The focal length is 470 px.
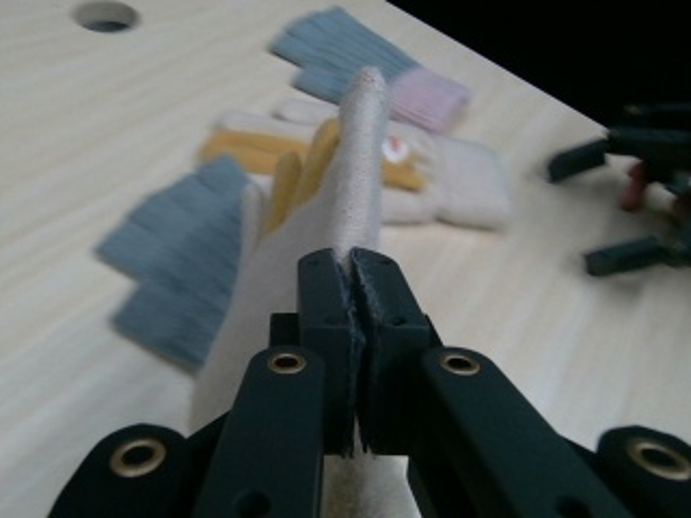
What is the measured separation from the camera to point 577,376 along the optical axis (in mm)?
276

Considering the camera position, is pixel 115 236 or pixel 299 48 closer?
pixel 115 236

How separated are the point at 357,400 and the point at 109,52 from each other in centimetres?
34.6

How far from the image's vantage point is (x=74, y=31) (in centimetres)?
32.8

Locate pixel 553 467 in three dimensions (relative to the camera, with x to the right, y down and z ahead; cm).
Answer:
(2.3, 2.3, 5.3)

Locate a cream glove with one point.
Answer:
[353,184]

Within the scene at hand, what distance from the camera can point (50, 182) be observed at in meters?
0.251

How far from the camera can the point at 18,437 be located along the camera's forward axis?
178mm

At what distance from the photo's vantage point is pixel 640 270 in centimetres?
34.4

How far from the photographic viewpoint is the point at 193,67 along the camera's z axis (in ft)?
1.120

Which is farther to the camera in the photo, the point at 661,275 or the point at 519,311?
the point at 661,275

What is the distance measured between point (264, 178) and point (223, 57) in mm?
135

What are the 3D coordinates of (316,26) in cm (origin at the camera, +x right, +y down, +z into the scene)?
(-2.6, -20.0, 40.3)

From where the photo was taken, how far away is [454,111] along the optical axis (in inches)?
14.21

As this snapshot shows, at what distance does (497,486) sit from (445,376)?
0.019 meters

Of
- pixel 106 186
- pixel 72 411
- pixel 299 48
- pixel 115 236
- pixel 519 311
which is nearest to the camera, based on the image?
pixel 72 411

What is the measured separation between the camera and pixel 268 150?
300mm

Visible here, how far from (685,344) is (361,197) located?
0.298 meters
